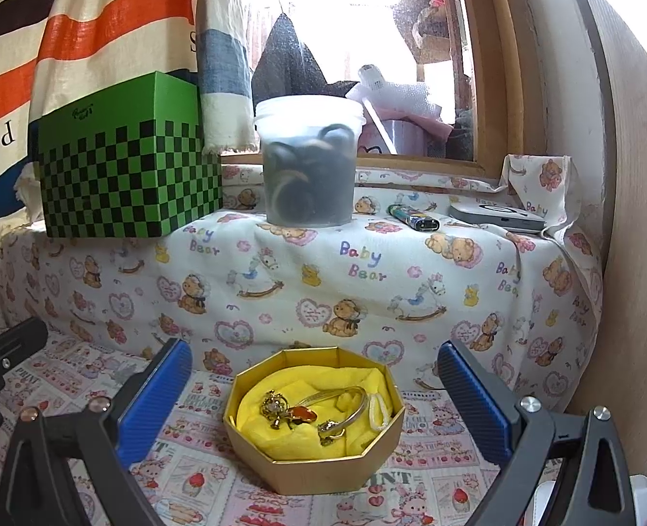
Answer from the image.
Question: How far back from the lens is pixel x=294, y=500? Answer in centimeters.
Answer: Somewhere near 14.1 centimeters.

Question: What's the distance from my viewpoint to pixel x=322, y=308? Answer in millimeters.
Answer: Depth: 236 millimeters.

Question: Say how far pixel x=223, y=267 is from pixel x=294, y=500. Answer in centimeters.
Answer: 18.0 centimeters or so.

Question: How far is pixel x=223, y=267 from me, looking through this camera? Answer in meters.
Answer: Roughly 0.230 meters.

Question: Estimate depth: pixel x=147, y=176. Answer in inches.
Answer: Estimated at 7.4 inches.

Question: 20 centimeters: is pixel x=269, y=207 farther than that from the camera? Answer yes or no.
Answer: yes

